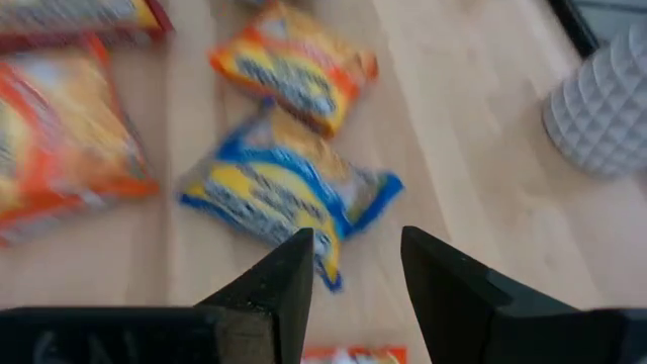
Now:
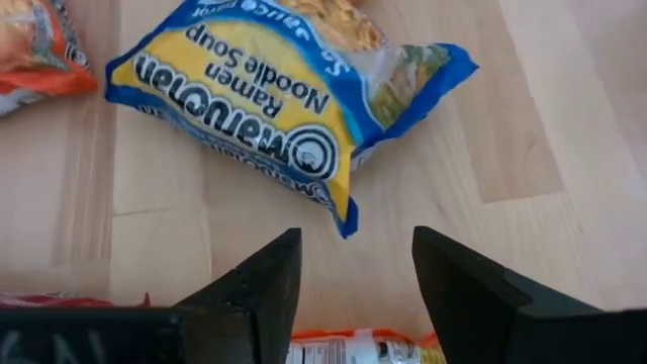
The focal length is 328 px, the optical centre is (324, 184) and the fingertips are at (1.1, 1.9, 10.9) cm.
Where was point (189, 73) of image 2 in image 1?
[241, 194]
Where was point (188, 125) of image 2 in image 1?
[236, 224]
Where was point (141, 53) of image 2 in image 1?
[208, 179]
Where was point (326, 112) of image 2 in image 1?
[323, 221]
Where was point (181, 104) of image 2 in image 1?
[234, 212]
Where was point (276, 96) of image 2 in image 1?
[295, 211]
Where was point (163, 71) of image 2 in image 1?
[223, 191]
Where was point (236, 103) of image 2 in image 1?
[270, 214]
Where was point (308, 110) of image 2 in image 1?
[314, 220]
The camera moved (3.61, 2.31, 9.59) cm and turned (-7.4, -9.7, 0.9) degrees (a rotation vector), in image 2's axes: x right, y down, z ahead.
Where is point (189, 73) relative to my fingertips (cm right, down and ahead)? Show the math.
Match in image 1: (241, 194)
Lens distortion: small
Without the rotation = (241, 194) rotated by (7.4, 9.7, -0.9) degrees = (298, 153)
Disparity in x = 298 − 189 = 109 px
Pixels from centre = 298 − 324 = -26 px
Depth = (focal length × move right − pixels from centre × move ahead) / disparity = (328 × 3.61 − (-26) × 9.59) / 109 = (1184.08 − (-249.34)) / 109 = 1433.42 / 109 = 13.2 cm
Right of the camera = (x − centre x) × depth / focal length = (189 − 324) × 13.2 / 328 = -5.4 cm
Down from the camera = (y − centre y) × depth / focal length = (73 − 184) × 13.2 / 328 = -4.5 cm
Offset = (right, down, depth) − fingertips = (-5.4, -4.5, 13.2) − (1.1, 1.9, 10.9) = (-6.5, -6.4, 2.3) cm
If I closed now, would that point be between the fingertips? no
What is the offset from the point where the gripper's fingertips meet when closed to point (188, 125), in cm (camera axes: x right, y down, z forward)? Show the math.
Match in image 1: (236, 224)
Lens distortion: small
Without the rotation = (236, 224) rotated by (7.4, 9.7, -0.9) degrees = (294, 182)
Disparity in x = 294 − 188 = 106 px
Pixels from centre = 294 − 324 = -30 px
Depth = (focal length × move right − pixels from centre × move ahead) / disparity = (328 × 3.61 − (-30) × 9.59) / 106 = (1184.08 − (-287.7)) / 106 = 1471.78 / 106 = 13.9 cm
Right of the camera = (x − centre x) × depth / focal length = (188 − 324) × 13.9 / 328 = -5.8 cm
Down from the camera = (y − centre y) × depth / focal length = (125 − 184) × 13.9 / 328 = -2.5 cm
Offset = (right, down, depth) − fingertips = (-5.8, -2.5, 13.9) − (1.1, 1.9, 10.9) = (-6.9, -4.4, 3.0) cm
If I closed now, would that point be between the fingertips? no
